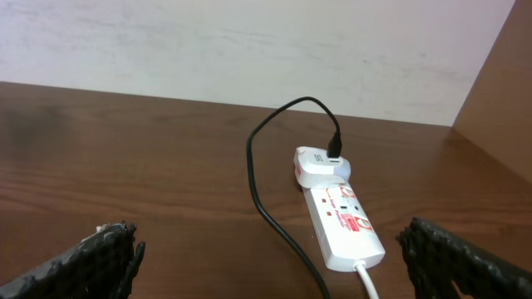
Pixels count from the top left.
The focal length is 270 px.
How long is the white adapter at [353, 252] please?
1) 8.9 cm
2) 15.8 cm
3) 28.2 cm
2
